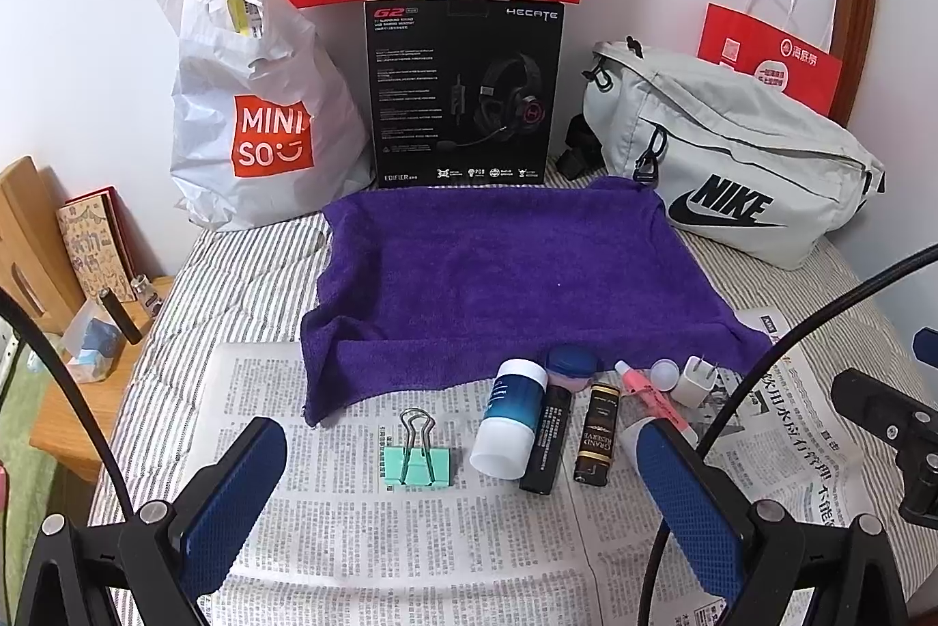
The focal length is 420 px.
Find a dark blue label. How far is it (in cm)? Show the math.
Position in the image: (517, 395)
Edge pixels: (490, 393), (541, 405)
Apparent span = sqrt((541 - 490)^2 + (405 - 393)^2) = 52 px
True span ≈ 3.4 cm
Depth = focal length * true span / apparent span = 420 * 3.4 / 52 = 27.5 cm
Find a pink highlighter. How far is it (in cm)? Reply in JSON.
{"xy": [634, 383], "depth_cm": 29.2}
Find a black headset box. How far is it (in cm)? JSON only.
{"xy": [460, 71], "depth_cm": 40.0}
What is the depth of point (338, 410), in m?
0.285
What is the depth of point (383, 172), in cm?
48.3
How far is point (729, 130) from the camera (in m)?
0.379
